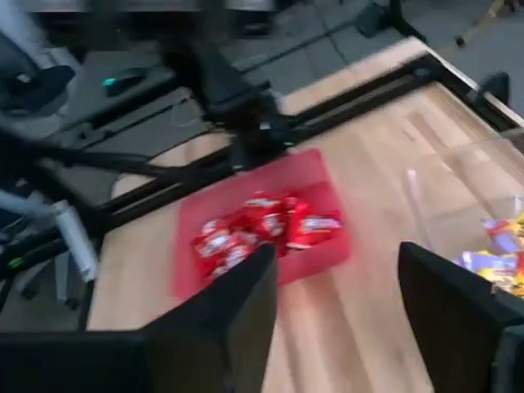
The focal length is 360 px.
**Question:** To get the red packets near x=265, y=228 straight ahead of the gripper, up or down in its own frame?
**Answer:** Down

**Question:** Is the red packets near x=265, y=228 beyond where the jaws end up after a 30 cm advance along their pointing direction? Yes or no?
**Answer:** Yes

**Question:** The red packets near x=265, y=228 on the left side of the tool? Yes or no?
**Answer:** Yes

